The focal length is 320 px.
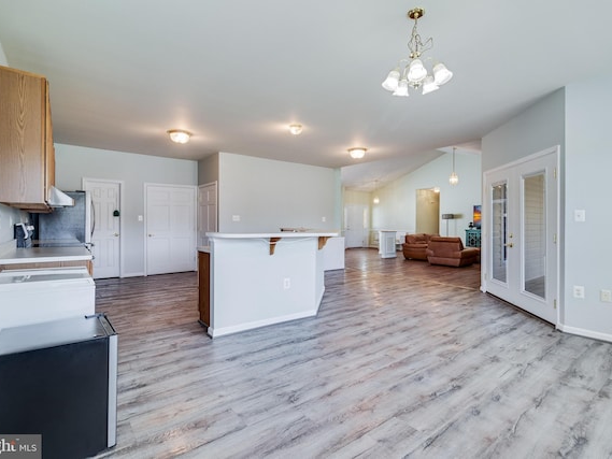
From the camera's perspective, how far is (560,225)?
323cm

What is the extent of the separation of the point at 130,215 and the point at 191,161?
1700 mm

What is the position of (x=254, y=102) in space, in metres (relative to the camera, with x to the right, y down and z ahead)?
(-0.60, -1.47, 3.68)

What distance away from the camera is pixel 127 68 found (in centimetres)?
288

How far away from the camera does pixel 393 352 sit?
108 inches

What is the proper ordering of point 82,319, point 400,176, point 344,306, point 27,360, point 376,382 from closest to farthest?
point 27,360, point 82,319, point 376,382, point 344,306, point 400,176

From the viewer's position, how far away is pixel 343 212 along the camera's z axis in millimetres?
13491

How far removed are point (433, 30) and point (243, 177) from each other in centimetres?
476

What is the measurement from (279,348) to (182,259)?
190 inches

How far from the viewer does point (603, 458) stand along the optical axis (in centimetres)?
151

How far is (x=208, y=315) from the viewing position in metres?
3.27

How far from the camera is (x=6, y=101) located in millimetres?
2267

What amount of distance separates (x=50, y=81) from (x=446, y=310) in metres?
5.08

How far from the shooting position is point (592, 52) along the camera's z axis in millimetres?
2560

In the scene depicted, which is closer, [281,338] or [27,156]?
[27,156]

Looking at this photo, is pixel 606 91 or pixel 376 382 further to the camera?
pixel 606 91

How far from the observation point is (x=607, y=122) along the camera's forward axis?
2.95 m

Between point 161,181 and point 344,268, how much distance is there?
4.52m

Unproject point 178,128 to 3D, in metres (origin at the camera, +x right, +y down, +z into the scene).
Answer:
(-1.86, -1.47, 4.63)

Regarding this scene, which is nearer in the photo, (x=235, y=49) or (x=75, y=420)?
(x=75, y=420)

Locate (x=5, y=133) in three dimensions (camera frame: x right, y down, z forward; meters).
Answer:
(-2.12, -0.68, 2.27)

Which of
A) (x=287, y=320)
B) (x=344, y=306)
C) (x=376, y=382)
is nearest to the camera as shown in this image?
(x=376, y=382)

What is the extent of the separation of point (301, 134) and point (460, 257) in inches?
214
